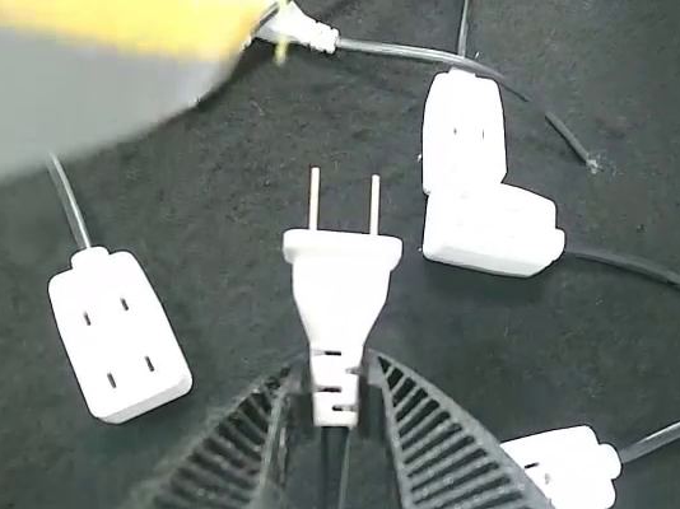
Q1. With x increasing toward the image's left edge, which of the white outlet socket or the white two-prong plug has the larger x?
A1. the white outlet socket

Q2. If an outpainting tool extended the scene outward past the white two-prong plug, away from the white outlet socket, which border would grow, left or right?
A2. right

